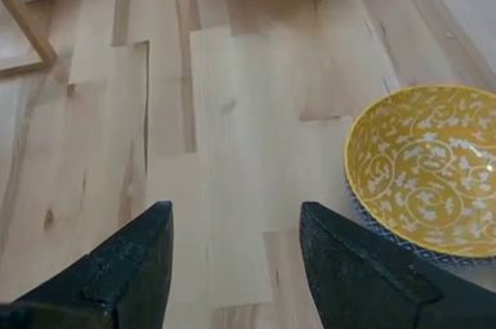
Q1. What is the remaining forward travel for the fingers to reach the yellow bowl at (458, 170) in centimetres?
A1. 17.1 cm.

Q2. Which direction and how far sideways to align the fingertips with the yellow bowl at (458, 170) in centimetres?
A2. Right: 17.0 cm.

